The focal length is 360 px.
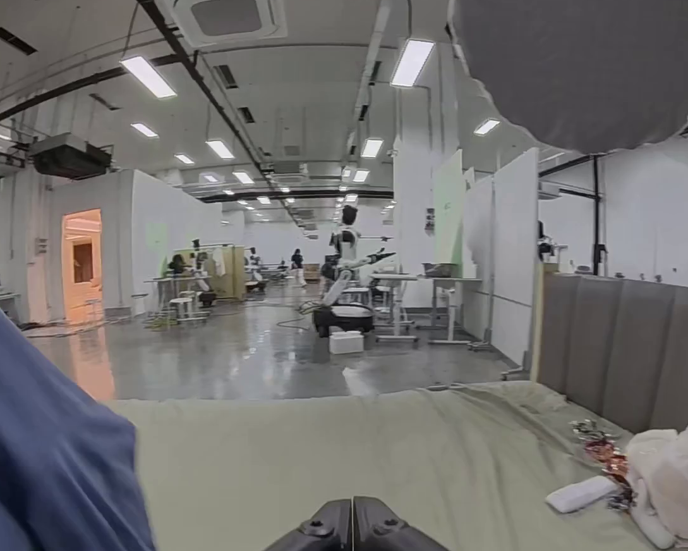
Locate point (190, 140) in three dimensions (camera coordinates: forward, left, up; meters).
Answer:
(7.340, 3.383, 3.122)

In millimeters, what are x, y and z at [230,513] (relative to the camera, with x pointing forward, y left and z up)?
(451, 183, -356)

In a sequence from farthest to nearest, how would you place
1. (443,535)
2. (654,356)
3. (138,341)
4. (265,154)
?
(265,154) > (138,341) > (654,356) > (443,535)

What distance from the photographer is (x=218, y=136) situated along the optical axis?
7429 millimetres

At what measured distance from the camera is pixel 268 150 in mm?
8052

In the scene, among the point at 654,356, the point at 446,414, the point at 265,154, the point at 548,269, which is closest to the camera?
the point at 654,356

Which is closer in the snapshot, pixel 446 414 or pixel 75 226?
pixel 446 414

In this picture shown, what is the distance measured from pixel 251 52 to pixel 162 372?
5729 mm

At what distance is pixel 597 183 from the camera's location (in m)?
1.220

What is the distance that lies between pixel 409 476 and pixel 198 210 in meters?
7.783

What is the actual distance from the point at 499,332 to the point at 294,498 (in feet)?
9.914

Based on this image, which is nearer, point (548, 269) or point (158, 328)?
point (548, 269)

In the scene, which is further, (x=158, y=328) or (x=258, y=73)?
(x=258, y=73)

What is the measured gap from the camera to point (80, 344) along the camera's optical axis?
4233 mm

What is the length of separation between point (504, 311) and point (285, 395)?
6.642ft

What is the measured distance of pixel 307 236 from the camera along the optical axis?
748.2cm

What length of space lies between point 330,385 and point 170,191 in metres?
6.694

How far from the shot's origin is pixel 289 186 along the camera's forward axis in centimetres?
797.9

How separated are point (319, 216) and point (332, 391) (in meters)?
5.489

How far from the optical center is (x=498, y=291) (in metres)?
3.166

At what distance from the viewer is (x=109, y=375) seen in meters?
2.917

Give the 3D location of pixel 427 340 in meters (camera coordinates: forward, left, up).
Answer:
(3.895, -0.934, -0.714)

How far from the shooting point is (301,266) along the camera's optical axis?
711.6 cm
